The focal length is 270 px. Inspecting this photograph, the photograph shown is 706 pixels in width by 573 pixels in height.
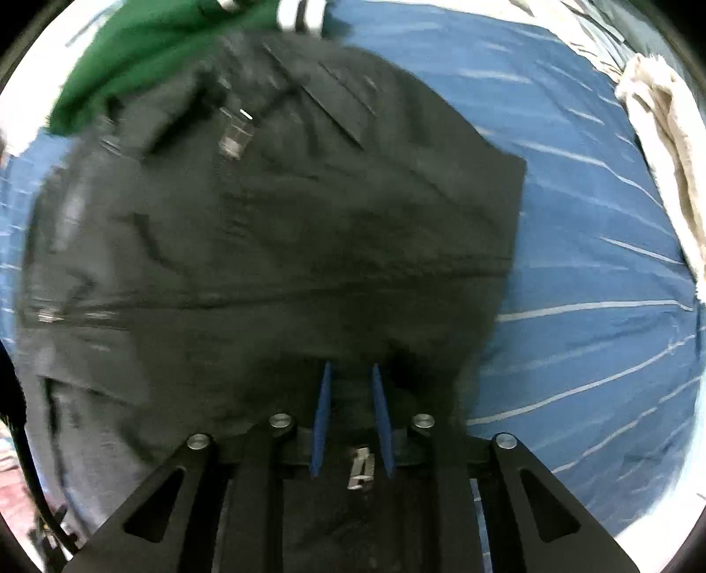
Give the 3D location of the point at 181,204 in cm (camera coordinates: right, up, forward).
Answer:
(-9.2, 5.0, 11.8)

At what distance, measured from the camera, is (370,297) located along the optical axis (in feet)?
0.394

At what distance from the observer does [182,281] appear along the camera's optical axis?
0.117 metres

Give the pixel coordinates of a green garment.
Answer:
(146, 48)

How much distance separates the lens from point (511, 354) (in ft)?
0.445

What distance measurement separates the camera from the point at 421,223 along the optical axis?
0.395 ft

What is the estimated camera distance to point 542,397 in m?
0.135

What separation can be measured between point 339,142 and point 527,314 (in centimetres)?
14.2

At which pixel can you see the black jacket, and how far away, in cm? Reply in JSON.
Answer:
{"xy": [274, 229], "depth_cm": 11.9}

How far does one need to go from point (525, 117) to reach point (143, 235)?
0.269 meters

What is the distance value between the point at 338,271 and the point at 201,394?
9.3 cm

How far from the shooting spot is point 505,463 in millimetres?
53

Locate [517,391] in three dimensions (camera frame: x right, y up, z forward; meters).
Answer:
(0.100, -0.057, 0.135)

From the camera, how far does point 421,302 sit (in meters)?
0.120

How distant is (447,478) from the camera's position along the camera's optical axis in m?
0.049

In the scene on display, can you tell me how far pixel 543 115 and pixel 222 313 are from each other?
26.5cm
